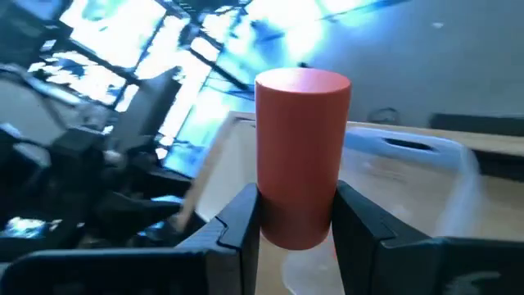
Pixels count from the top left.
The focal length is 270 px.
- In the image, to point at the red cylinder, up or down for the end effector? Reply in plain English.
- For pointing at the red cylinder, the required shift in the wrist image is up.
